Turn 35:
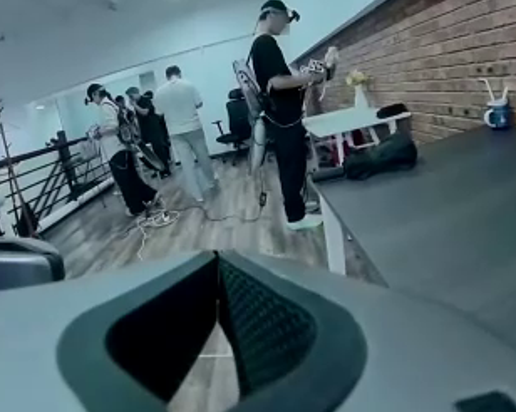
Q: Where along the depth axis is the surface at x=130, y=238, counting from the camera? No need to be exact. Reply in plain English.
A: In this image, the depth of the surface at x=130, y=238 is roughly 2.4 m.
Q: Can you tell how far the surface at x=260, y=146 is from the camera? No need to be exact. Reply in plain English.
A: In camera coordinates, the surface at x=260, y=146 has a depth of 1.9 m.
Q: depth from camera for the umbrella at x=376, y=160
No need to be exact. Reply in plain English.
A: The camera depth at the umbrella at x=376, y=160 is 0.7 m.
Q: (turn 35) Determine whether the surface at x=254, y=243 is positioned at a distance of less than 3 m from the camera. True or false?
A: true
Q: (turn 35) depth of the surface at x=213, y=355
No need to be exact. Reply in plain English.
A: The distance between the lens and the surface at x=213, y=355 is 1.2 m.
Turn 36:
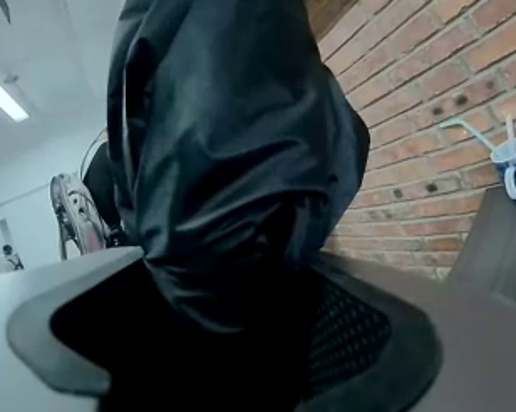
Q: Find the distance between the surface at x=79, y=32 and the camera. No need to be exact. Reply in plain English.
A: The depth of the surface at x=79, y=32 is 1.8 m.
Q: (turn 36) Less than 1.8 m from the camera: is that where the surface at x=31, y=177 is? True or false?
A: false
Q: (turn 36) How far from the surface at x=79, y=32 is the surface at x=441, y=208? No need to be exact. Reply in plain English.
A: The real-world distance between the surface at x=441, y=208 and the surface at x=79, y=32 is approximately 3.2 m.
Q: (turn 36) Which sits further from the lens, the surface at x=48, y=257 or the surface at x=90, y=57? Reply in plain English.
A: Ranking the surface at x=90, y=57 and the surface at x=48, y=257 by depth, the farther comes out as the surface at x=48, y=257.
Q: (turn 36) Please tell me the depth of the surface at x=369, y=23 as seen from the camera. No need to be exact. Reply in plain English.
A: The surface at x=369, y=23 has a depth from the camera of 0.5 m.
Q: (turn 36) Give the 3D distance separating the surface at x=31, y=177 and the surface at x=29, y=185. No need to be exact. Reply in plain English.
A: The real-world distance between the surface at x=31, y=177 and the surface at x=29, y=185 is approximately 0.1 m.
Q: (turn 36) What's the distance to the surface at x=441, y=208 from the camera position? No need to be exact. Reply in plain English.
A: The surface at x=441, y=208 is at a depth of 0.6 m.
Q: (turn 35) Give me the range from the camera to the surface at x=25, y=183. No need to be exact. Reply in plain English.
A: The distance from the camera to the surface at x=25, y=183 comes out to 2.8 m.
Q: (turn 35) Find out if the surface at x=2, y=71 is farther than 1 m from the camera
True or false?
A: true
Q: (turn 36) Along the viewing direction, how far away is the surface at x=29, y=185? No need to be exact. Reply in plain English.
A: From where the picture was taken, the surface at x=29, y=185 is about 2.9 m away.
